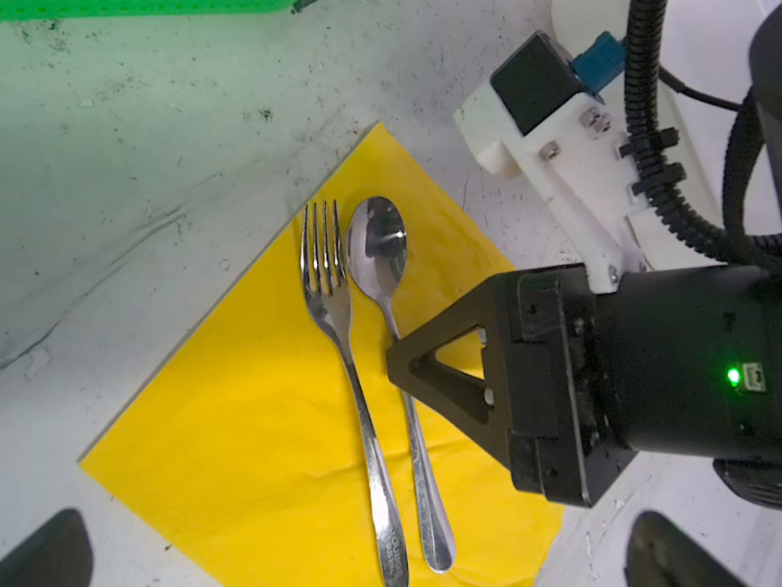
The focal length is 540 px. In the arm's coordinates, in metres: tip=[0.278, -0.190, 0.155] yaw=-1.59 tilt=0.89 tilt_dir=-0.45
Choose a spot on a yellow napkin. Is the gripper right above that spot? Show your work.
Yellow napkin: pixel (232, 452)
Where the gripper would land: (201, 483)
Gap right in the image: about 0.012 m
Gap up in the image: about 0.010 m
Image right, in the arm's axes = (cos(yaw), sin(yaw)) = (cos(-1.59), sin(-1.59)) = (-0.019, -1.000)
Image up, in the arm's axes = (-sin(yaw), cos(yaw)) = (1.000, -0.019)
Move = gap right * image right + gap up * image up = 0.012 * (-0.019, -1.000) + 0.010 * (1.000, -0.019) = (0.010, -0.012) m
Goal = tip + move = (0.278, -0.190) + (0.010, -0.012) = (0.288, -0.202) m
Distance to move = sqrt(0.010^2 + (-0.012)^2) = 0.016 m
Lined up (within 0.02 m)? 0.016 < 0.02, so yes
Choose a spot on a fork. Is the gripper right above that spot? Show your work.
Fork: pixel (323, 253)
Where the gripper would land: (201, 483)
Gap right in the image: about 0.047 m
Gap up in the image: about 0.092 m
Image right, in the arm's axes = (cos(yaw), sin(yaw)) = (cos(-1.59), sin(-1.59)) = (-0.019, -1.000)
Image up, in the arm's axes = (-sin(yaw), cos(yaw)) = (1.000, -0.019)
Move = gap right * image right + gap up * image up = 0.047 * (-0.019, -1.000) + 0.092 * (1.000, -0.019) = (0.091, -0.049) m
Goal = tip + move = (0.278, -0.190) + (0.091, -0.049) = (0.369, -0.239) m
Distance to move = sqrt(0.091^2 + (-0.049)^2) = 0.103 m
Lined up (within 0.02 m)? 0.103 >= 0.02, so no
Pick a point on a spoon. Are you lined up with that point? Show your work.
Spoon: pixel (375, 239)
Where the gripper would land: (201, 483)
Gap right in the image: about 0.069 m
Gap up in the image: about 0.097 m
Image right, in the arm's axes = (cos(yaw), sin(yaw)) = (cos(-1.59), sin(-1.59)) = (-0.019, -1.000)
Image up, in the arm's axes = (-sin(yaw), cos(yaw)) = (1.000, -0.019)
Move = gap right * image right + gap up * image up = 0.069 * (-0.019, -1.000) + 0.097 * (1.000, -0.019) = (0.096, -0.071) m
Goal = tip + move = (0.278, -0.190) + (0.096, -0.071) = (0.374, -0.261) m
Distance to move = sqrt(0.096^2 + (-0.071)^2) = 0.119 m
Lined up (within 0.02 m)? 0.119 >= 0.02, so no
